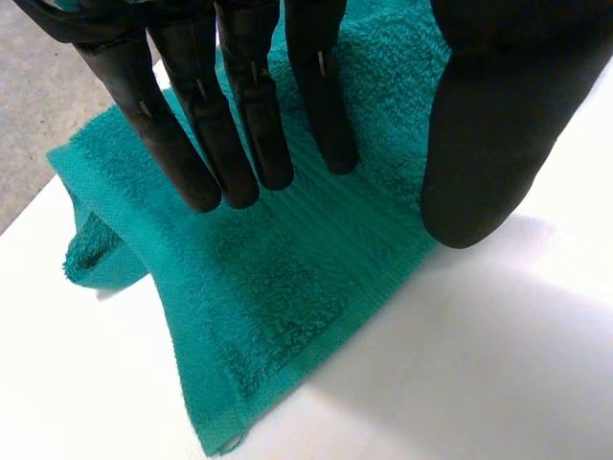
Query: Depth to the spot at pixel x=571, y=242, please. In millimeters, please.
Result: ~157 mm
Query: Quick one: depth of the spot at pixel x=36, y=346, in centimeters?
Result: ~31.4 cm
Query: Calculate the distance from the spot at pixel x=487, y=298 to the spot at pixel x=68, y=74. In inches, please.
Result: ~21.8 in
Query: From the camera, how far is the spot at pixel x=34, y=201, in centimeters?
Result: ~47.1 cm
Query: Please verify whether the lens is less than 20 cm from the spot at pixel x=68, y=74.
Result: no
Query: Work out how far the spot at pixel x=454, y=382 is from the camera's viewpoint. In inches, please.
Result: ~5.9 in
